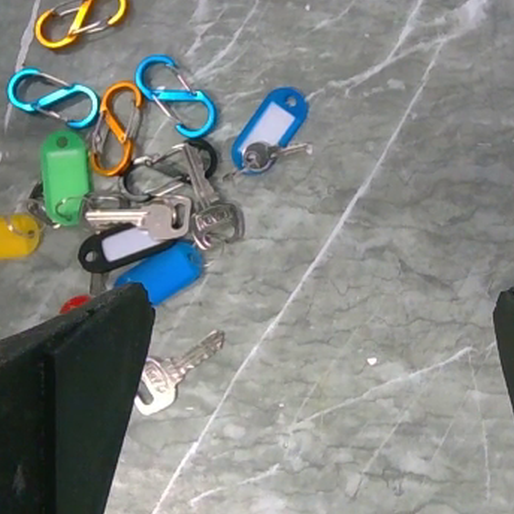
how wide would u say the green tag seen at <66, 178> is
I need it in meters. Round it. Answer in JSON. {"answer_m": 0.02}
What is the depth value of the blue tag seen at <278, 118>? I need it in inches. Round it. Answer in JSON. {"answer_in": 12}
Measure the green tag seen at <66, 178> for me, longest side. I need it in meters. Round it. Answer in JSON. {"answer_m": 0.05}
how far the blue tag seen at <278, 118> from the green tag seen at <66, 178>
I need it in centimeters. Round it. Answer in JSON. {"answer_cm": 11}
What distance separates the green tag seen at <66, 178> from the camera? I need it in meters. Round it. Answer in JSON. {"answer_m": 0.30}
